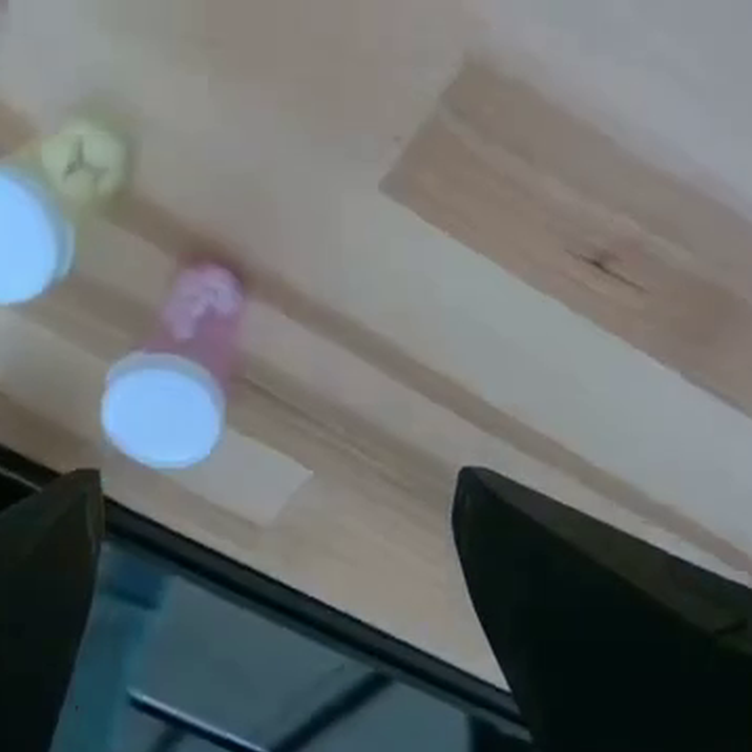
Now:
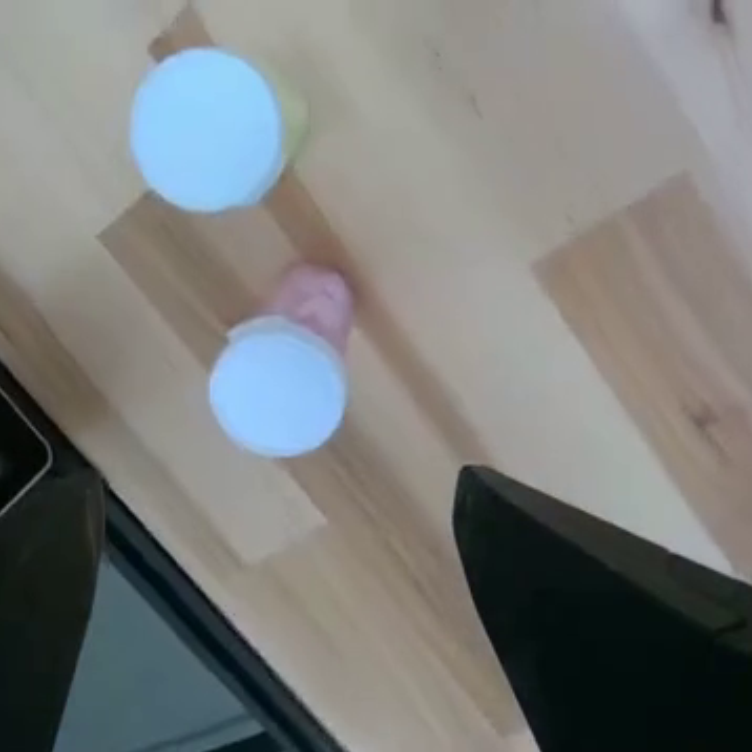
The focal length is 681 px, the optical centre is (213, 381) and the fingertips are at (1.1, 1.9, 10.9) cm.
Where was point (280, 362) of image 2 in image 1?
[149, 396]
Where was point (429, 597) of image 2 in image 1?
[424, 497]
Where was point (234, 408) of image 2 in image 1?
[134, 440]
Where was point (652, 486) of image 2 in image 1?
[590, 338]
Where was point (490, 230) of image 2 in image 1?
[327, 172]
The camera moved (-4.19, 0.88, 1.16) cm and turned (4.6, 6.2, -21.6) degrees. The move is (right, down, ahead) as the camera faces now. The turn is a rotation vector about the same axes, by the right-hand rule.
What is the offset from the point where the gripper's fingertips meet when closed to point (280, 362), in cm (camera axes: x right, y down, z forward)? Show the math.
In image 1: (149, 396)
Lens distortion: small
Without the rotation = (149, 396) rotated by (-4.6, -6.2, 21.6) degrees = (64, 411)
Shift in x = 64 - 280 = -216 px
Pixels from centre = 64 - 213 = -149 px
Depth = (focal length · move right - pixels from centre · move ahead) / shift = (681 · (-4.19) - (-149) · 1.16) / (-216) = (-2853.39 - (-172.84)) / (-216) = -2680.55 / (-216) = 12.4 cm
Right of the camera = (x - centre x) · depth / focal length = (280 - 213) · 12.4 / 681 = 1.2 cm
Down from the camera = (y - centre y) · depth / focal length = (362 - 381) · 12.4 / 681 = -0.3 cm
From the fingertips = (right, down, depth) - fingertips = (1.2, -0.3, 12.4) - (1.1, 1.9, 10.9) = (0.1, -2.2, 1.5) cm
Is that point where the fingertips would close? no
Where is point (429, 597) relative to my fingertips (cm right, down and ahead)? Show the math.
In image 1: (424, 497)
Lens distortion: small
Without the rotation = (424, 497) rotated by (-4.6, -6.2, 21.6) degrees = (284, 606)
Shift in x = 284 - 429 = -145 px
Pixels from centre = 284 - 213 = 71 px
Depth = (focal length · move right - pixels from centre · move ahead) / shift = (681 · (-4.19) - 71 · 1.16) / (-145) = (-2853.39 - 82.36) / (-145) = -2935.75 / (-145) = 20.2 cm
Right of the camera = (x - centre x) · depth / focal length = (429 - 213) · 20.2 / 681 = 6.4 cm
Down from the camera = (y - centre y) · depth / focal length = (597 - 381) · 20.2 / 681 = 6.4 cm
From the fingertips = (right, down, depth) - fingertips = (6.4, 6.4, 20.2) - (1.1, 1.9, 10.9) = (5.3, 4.5, 9.3) cm
Is that point where the fingertips would close? no
